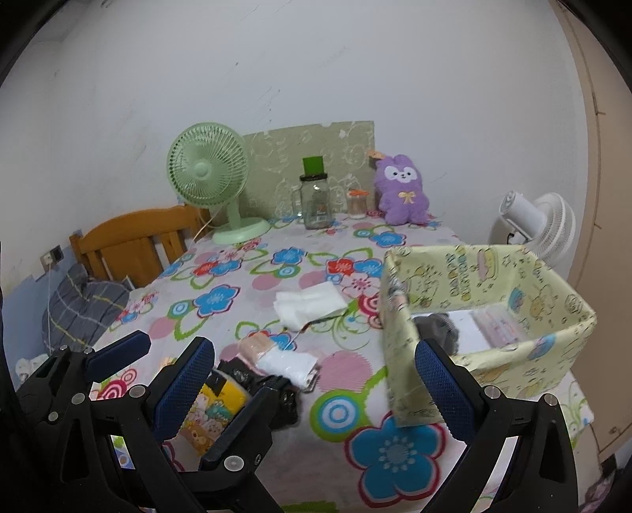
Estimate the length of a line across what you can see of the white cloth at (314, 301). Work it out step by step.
True size ~ 8.7 cm
Opposite edges: (278, 315), (339, 292)
Size in pixels = sqrt((339 - 278)**2 + (315 - 292)**2) = 65 px
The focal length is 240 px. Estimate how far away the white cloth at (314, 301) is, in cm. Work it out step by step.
Depth = focal length * true size / size in pixels = 240 * 8.7 / 65 = 32.1 cm
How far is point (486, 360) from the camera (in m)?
0.109
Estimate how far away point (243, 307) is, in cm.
35.8
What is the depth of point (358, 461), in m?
0.148
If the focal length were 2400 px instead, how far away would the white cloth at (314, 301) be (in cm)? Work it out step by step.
Depth = focal length * true size / size in pixels = 2400 * 8.7 / 65 = 321.2 cm
